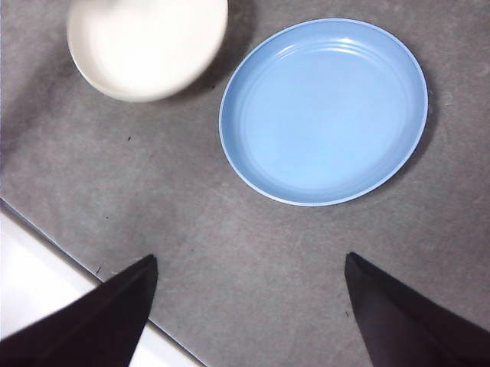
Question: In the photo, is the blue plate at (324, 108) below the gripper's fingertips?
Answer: No

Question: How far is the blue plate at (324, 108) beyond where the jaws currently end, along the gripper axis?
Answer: Roughly 9.9 inches

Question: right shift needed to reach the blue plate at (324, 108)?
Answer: Yes

